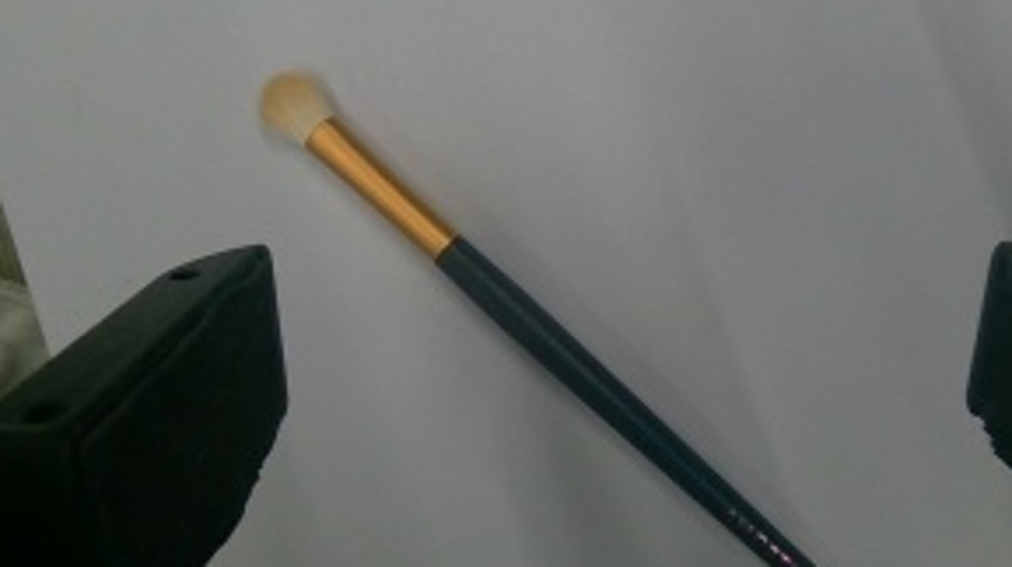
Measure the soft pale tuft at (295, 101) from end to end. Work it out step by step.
True span ≈ 1.1 cm
Edge pixels: (271, 123), (316, 84)
Apparent span = √((316 − 271)² + (123 − 84)²) = 60 px
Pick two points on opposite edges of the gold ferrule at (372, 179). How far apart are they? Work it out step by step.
True span ≈ 3.3 cm
Edge pixels: (315, 128), (446, 245)
Apparent span = √((446 − 315)² + (245 − 128)²) = 176 px
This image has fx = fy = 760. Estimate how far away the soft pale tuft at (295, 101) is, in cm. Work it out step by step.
Distance = focal length × true span ÷ apparent span = 760 × 1.1 ÷ 60 = 13.9 cm
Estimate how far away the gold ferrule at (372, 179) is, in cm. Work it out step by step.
Distance = focal length × true span ÷ apparent span = 760 × 3.3 ÷ 176 = 14.2 cm
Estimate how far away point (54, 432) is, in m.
0.06
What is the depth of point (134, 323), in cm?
7.4
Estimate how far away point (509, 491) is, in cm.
14.9
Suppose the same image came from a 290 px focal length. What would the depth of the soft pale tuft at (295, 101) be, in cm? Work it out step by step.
Distance = focal length × true span ÷ apparent span = 290 × 1.1 ÷ 60 = 5.3 cm
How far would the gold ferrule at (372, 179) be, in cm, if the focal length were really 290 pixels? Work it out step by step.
Distance = focal length × true span ÷ apparent span = 290 × 3.3 ÷ 176 = 5.4 cm
